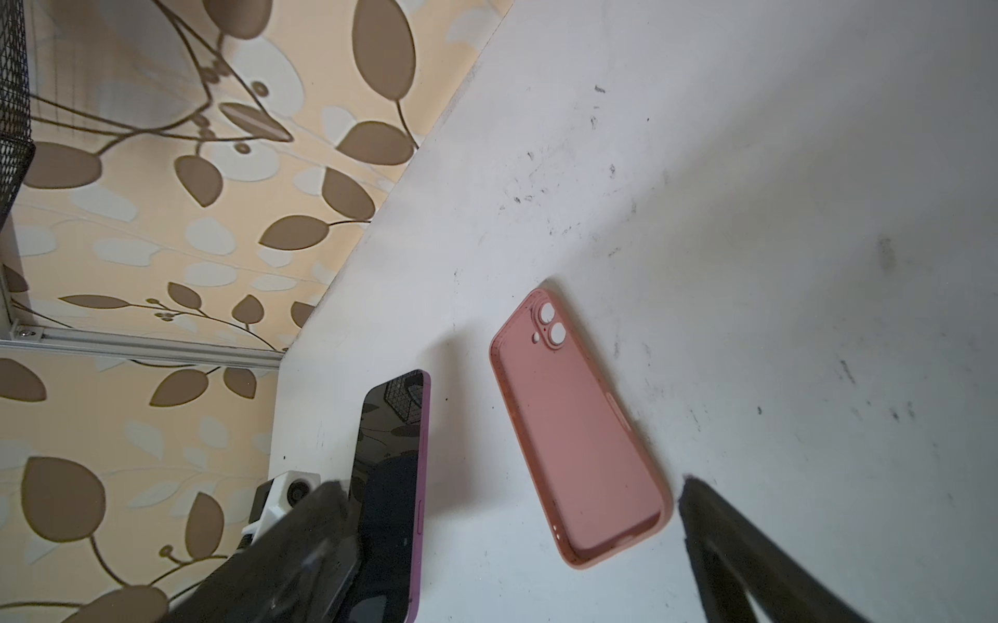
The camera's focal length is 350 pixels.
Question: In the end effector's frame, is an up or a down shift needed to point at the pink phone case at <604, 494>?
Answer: Down

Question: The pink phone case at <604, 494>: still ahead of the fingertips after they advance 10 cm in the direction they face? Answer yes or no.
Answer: No

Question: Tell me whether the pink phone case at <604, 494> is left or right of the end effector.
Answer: right

